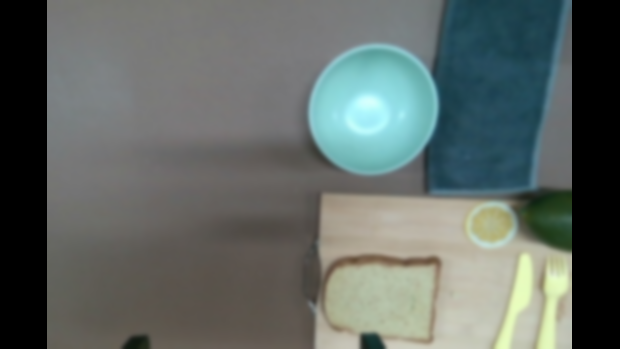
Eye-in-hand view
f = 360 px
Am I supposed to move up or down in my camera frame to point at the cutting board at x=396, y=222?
Up
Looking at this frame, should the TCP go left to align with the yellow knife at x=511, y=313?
Nope
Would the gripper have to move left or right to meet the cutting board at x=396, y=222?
Right
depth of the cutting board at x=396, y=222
Approximately 44.6 centimetres
